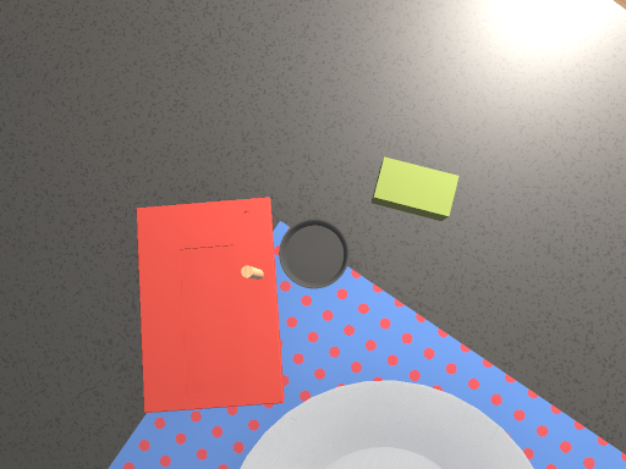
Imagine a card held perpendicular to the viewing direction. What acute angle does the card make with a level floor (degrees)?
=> Approximately 7°
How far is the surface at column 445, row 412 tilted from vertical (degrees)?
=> Approximately 73°
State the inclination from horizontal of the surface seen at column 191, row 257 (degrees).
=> Approximately 0°
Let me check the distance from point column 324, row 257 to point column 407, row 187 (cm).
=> Approximately 7.9 cm
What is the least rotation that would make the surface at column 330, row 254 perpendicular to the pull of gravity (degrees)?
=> Approximately 0°
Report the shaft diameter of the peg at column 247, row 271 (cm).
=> Approximately 0.8 cm
